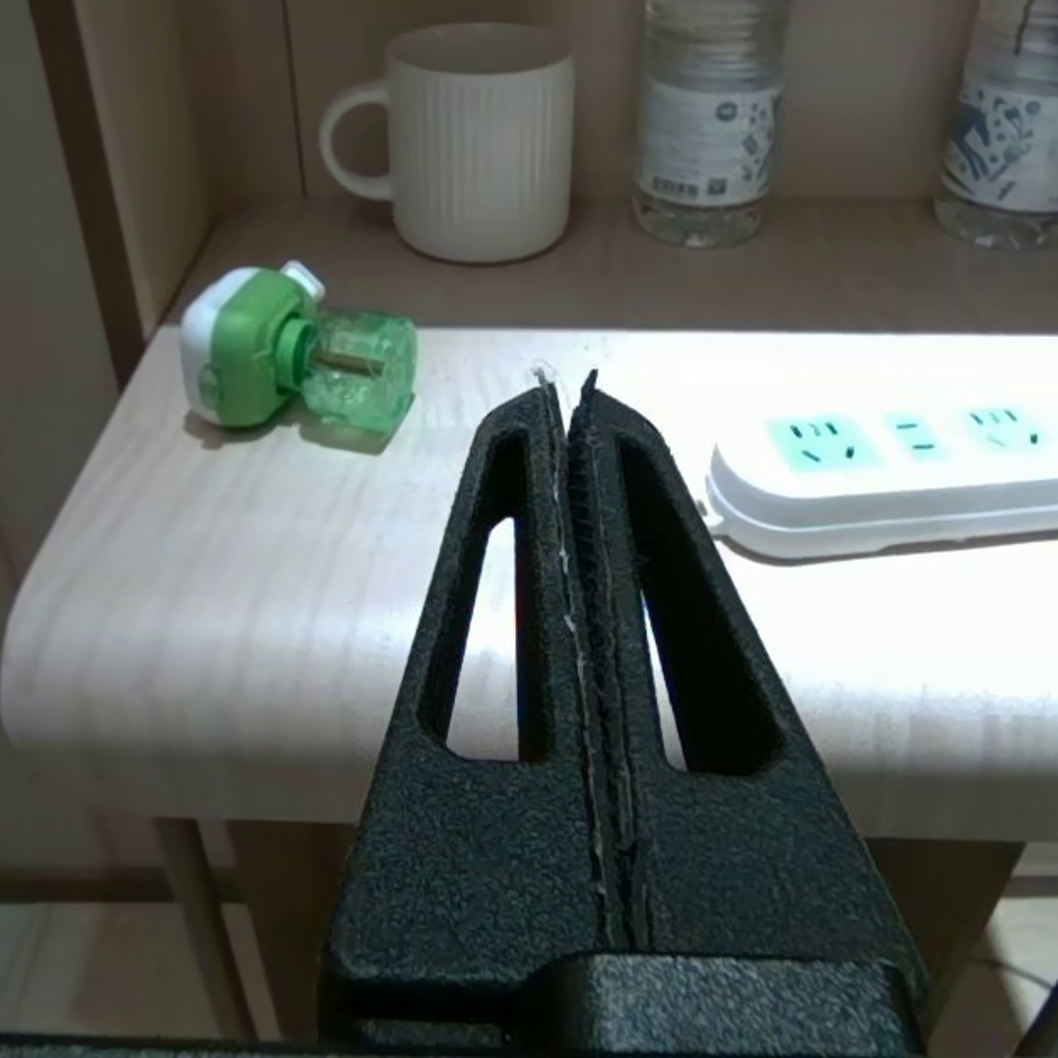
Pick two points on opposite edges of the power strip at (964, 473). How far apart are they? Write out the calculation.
Real size ≈ 4.8 cm
Edges: (958, 404), (970, 540)
Apparent size = √((970 - 958)² + (540 - 404)²) = 137 px
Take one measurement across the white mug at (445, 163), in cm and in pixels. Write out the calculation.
Real size ≈ 11.5 cm
Edges: (445, 26), (445, 258)
Apparent size = 258 - 26 = 232 px
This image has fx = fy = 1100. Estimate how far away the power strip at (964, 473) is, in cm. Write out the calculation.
Depth = focal length · real size / apparent size = 1100 · 4.8 / 137 = 38.5 cm
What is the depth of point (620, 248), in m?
0.554
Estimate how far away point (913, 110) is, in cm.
56.9
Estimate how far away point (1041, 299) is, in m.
0.509
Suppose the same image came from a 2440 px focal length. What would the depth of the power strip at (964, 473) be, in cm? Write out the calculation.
Depth = focal length · real size / apparent size = 2440 · 4.8 / 137 = 85.5 cm
